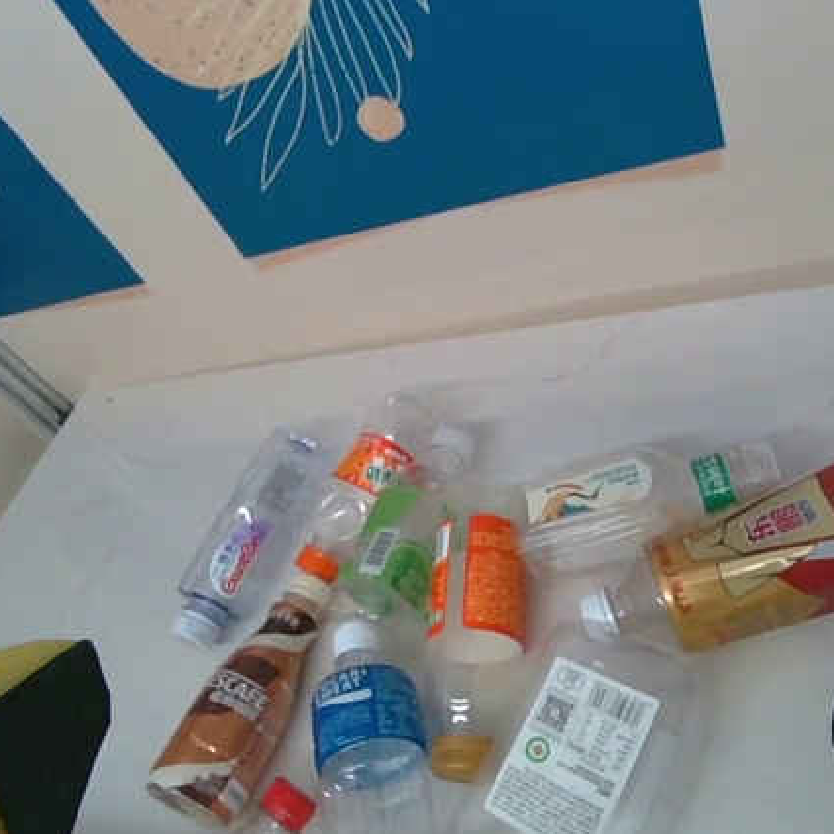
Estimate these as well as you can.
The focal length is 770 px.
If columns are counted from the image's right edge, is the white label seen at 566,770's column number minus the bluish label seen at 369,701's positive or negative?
negative
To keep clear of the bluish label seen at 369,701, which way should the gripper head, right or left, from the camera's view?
right
